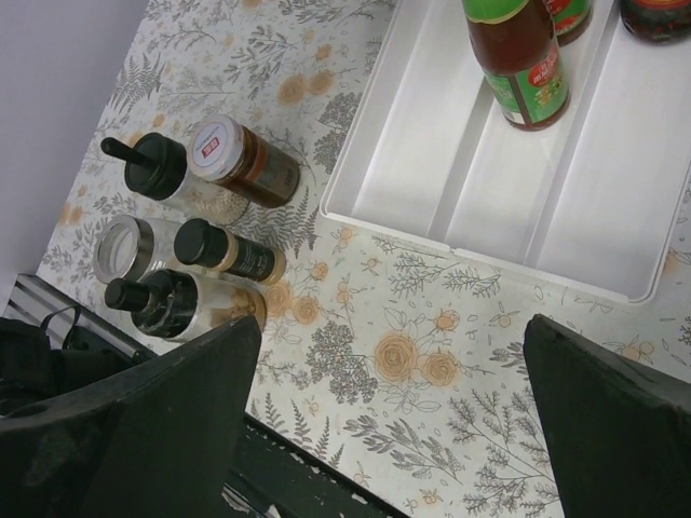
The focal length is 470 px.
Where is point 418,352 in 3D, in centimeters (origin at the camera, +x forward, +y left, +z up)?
(38.3, -6.1, -7.7)

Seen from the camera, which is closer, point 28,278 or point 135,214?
point 135,214

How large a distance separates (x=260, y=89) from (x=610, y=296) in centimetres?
45.5

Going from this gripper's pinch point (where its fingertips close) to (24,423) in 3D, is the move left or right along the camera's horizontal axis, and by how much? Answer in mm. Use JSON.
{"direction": "left", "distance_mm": 58}

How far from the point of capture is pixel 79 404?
0.270 feet

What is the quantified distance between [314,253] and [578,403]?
1.238 feet

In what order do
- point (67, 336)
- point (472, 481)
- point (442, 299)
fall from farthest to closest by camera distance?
point (67, 336) → point (442, 299) → point (472, 481)

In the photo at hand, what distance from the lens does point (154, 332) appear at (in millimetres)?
402

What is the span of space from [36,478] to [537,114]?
0.36m

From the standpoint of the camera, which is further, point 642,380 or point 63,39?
point 63,39

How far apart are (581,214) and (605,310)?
0.07m

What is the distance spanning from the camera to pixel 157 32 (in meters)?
0.73

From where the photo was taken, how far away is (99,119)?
31.18 inches

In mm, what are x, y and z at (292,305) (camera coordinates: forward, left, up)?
(467, 51, -46)

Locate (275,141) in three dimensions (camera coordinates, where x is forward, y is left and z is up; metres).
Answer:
(0.532, 0.076, 0.130)

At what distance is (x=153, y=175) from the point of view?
45.1 centimetres

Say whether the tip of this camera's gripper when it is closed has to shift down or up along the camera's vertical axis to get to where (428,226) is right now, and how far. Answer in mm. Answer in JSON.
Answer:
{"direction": "up", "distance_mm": 49}

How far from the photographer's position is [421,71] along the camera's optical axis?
444 millimetres

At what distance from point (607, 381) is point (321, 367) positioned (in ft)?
1.18

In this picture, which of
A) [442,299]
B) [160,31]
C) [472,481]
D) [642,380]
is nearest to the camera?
[642,380]

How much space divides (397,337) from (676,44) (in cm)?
31.2

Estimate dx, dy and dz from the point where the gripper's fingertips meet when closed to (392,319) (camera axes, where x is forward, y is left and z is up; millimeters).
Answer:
(254, -27, -33)

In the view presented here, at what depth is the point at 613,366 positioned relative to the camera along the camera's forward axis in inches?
3.58

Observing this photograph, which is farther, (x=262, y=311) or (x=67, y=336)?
(x=67, y=336)

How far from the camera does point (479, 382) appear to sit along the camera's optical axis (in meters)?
0.35

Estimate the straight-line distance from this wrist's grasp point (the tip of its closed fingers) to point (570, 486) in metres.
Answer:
0.07

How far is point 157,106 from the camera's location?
0.68 metres
